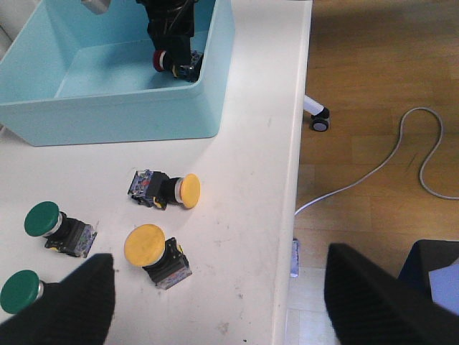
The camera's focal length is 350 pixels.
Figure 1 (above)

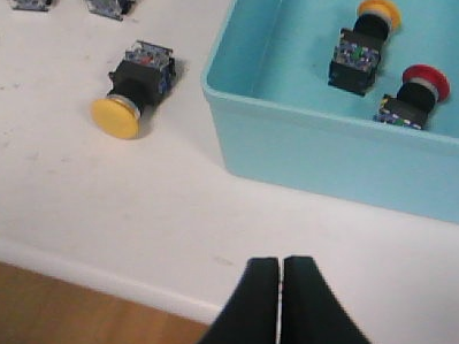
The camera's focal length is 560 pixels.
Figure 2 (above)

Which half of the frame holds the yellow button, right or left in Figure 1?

Left

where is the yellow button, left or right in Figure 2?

Left

